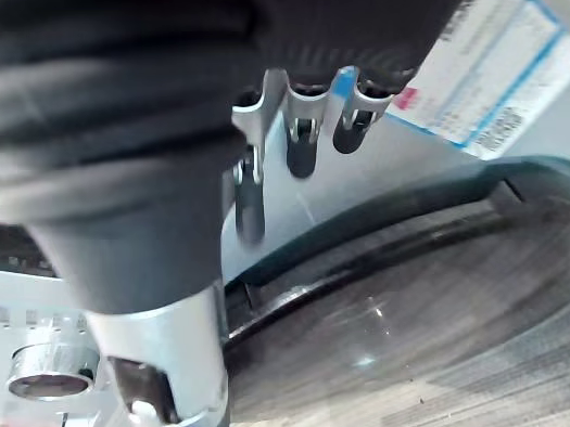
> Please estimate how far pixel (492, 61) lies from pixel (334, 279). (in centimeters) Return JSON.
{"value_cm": 11.4}
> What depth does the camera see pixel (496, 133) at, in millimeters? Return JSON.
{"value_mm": 165}
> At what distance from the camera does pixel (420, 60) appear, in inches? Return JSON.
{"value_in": 3.0}
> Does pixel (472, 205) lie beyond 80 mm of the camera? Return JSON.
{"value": true}
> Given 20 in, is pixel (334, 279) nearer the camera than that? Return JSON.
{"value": true}
